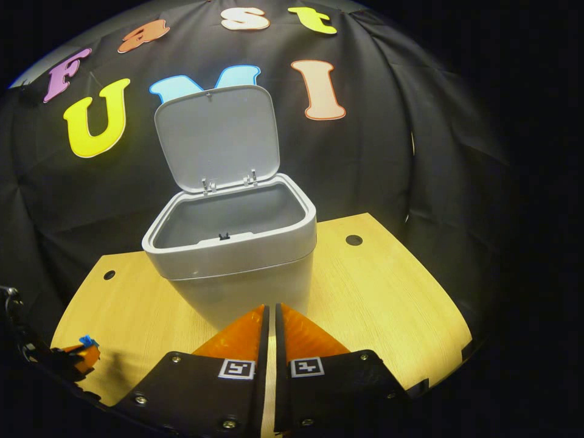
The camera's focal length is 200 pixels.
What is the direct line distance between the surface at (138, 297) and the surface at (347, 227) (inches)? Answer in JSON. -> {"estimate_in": 27.8}
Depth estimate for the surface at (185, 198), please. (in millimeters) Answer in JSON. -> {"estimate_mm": 300}
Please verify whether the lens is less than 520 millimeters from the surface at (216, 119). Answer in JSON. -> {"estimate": true}
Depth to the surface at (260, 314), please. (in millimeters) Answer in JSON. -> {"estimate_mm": 125}
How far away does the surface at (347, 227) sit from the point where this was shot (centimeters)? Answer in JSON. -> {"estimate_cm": 66.4}
